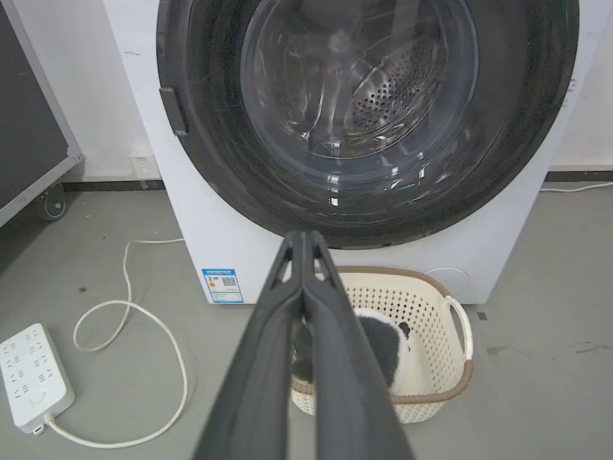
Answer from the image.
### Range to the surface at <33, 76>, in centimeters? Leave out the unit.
89.6

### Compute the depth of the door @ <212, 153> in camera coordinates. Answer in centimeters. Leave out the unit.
43.2

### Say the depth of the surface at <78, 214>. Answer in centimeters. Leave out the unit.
108.3

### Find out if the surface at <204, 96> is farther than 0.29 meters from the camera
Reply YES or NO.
YES

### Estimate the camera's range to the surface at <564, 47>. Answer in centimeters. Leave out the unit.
31.2

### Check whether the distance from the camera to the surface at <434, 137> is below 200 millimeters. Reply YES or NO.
NO

